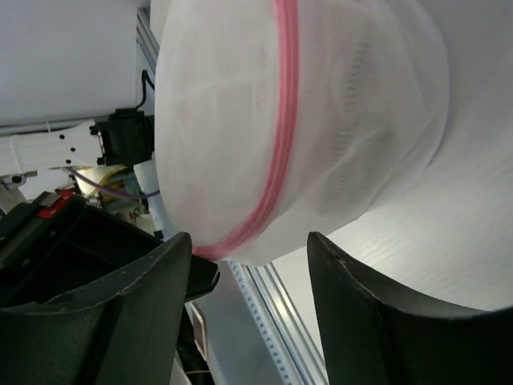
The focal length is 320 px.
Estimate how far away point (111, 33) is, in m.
0.68
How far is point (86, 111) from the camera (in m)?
0.81
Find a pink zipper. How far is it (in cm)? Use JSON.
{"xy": [287, 39], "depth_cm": 11.2}
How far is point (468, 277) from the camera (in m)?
0.19
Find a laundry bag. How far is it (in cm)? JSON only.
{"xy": [301, 108], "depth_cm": 12.0}
